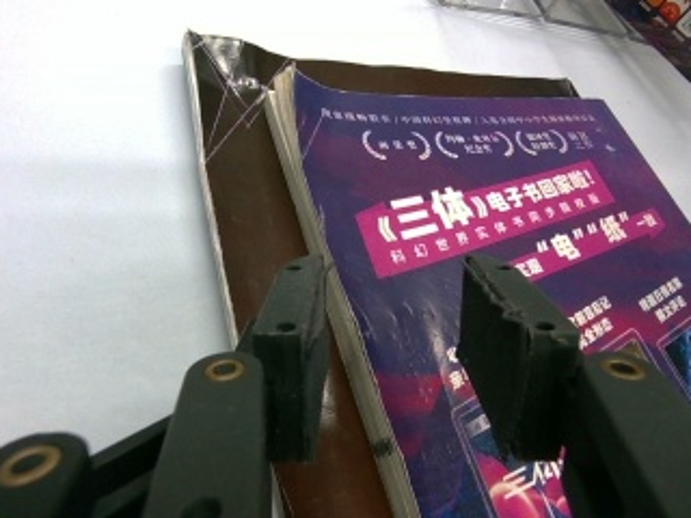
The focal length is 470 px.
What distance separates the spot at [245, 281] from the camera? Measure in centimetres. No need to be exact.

14

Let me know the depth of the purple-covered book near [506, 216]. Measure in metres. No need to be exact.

0.18

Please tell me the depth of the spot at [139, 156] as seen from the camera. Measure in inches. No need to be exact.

6

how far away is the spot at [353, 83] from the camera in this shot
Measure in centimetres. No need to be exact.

20

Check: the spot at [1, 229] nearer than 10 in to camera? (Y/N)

Y

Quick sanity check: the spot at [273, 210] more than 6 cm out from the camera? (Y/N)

Y

